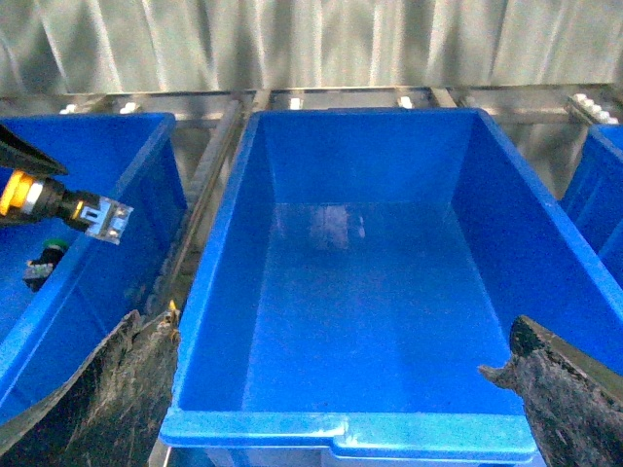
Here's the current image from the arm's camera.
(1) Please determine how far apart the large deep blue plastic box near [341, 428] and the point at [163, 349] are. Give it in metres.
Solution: 0.168 m
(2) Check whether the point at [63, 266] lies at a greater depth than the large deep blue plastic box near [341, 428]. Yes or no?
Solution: Yes
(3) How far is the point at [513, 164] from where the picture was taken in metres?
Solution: 0.487 m
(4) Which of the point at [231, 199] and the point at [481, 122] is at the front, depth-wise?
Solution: The point at [231, 199]
